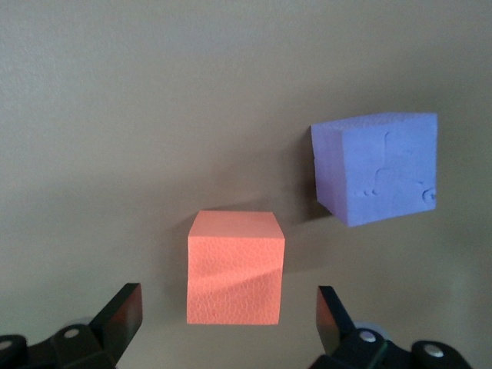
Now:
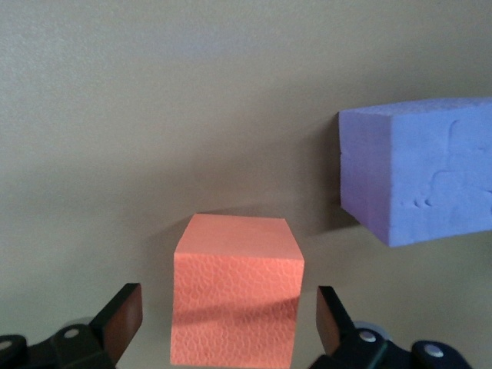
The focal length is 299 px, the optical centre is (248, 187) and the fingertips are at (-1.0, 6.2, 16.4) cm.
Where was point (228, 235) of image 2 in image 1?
[228, 224]
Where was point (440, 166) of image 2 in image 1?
[380, 165]
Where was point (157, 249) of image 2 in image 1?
[170, 240]
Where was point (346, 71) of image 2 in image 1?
[314, 94]
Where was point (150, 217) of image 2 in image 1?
[163, 215]
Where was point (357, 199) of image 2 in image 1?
[327, 193]
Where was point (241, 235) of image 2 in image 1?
[237, 224]
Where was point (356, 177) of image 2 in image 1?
[325, 176]
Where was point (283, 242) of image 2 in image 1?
[270, 227]
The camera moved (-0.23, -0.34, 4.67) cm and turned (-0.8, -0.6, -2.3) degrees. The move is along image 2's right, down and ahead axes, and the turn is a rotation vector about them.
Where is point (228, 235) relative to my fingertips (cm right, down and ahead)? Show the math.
Match in image 1: (228, 224)
Lens distortion: small
With the camera's turn undone = (228, 224) rotated by (0.8, 0.6, 2.3) degrees = (230, 219)
Shift in y = 219 - 235 = -16 px
Pixels from centre = 219 - 187 = 32 px
Depth = (focal length * move down - pixels from centre * move ahead) / shift = (299 * (-0.34) - 32 * 4.67) / (-16) = (-101.66 - 149.44) / (-16) = -251.1 / (-16) = 15.7 cm
Right of the camera = (x - centre x) * depth / focal length = (228 - 248) * 15.7 / 299 = -1.1 cm
Down from the camera = (y - centre y) * depth / focal length = (235 - 187) * 15.7 / 299 = 2.5 cm
Offset = (right, down, depth) - fingertips = (-1.1, 2.5, 15.7) - (-1.0, 6.2, 16.4) = (-0.1, -3.7, -0.7) cm
Is that point where the fingertips would close? no
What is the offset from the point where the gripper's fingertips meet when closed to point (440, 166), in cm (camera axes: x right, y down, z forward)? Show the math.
Match in image 1: (380, 165)
Lens distortion: small
With the camera's turn undone = (380, 165) rotated by (0.8, 0.6, 2.3) degrees = (385, 166)
Shift in x = 385 - 440 = -55 px
Pixels from centre = 385 - 248 = 137 px
Depth = (focal length * move right - pixels from centre * move ahead) / shift = (299 * (-0.23) - 137 * 4.67) / (-55) = (-68.77 - 639.79) / (-55) = -708.56 / (-55) = 12.9 cm
Right of the camera = (x - centre x) * depth / focal length = (440 - 248) * 12.9 / 299 = 8.3 cm
Down from the camera = (y - centre y) * depth / focal length = (166 - 187) * 12.9 / 299 = -0.9 cm
Offset = (right, down, depth) - fingertips = (8.3, -0.9, 12.9) - (-1.0, 6.2, 16.4) = (9.3, -7.1, -3.5) cm
Is that point where the fingertips would close? no
